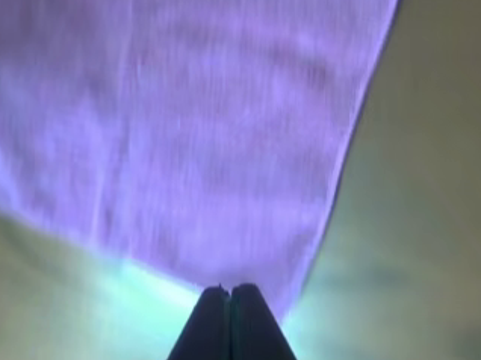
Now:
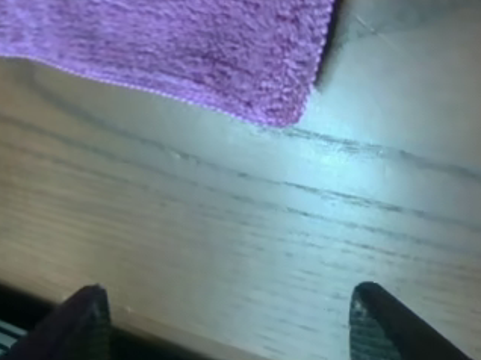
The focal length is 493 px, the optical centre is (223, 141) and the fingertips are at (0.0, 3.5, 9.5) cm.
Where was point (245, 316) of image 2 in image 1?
out of view
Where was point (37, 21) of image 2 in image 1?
[141, 244]
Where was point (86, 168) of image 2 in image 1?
[135, 333]
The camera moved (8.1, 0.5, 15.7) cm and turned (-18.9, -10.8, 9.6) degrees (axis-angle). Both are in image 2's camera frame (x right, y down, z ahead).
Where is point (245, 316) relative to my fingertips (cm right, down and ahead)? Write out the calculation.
In image 1: out of view, so can't triangulate
Depth ~ 22.3 cm
Right of the camera = (x - centre x) * depth / focal length = (245 - 223) * 22.3 / 493 = 1.0 cm
Down from the camera = (y - centre y) * depth / focal length = (316 - 141) * 22.3 / 493 = 7.9 cm
Offset = (right, down, depth) - fingertips = (1.0, 7.9, 22.3) - (0.0, 3.5, 9.5) = (1.0, 4.4, 12.8) cm
Between the fingers? no
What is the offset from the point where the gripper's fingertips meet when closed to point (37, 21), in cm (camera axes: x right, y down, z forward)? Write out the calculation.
In image 1: (141, 244)
Lens distortion: small
With the camera's turn undone = (141, 244) rotated by (18.9, 10.8, -9.6) degrees = (240, 84)
Parallax in x = 240 - 37 = 203 px
Pixels from centre = 240 - 223 = 17 px
Depth = (focal length * move right - pixels from centre * move ahead) / parallax = (493 * 8.1 - 17 * 15.7) / 203 = (3993.3 - 266.9) / 203 = 3726.4 / 203 = 18.4 cm
Right of the camera = (x - centre x) * depth / focal length = (37 - 223) * 18.4 / 493 = -6.9 cm
Down from the camera = (y - centre y) * depth / focal length = (21 - 141) * 18.4 / 493 = -4.5 cm
Offset = (right, down, depth) - fingertips = (-6.9, -4.5, 18.4) - (0.0, 3.5, 9.5) = (-6.9, -8.0, 8.9) cm
Between the fingers? no
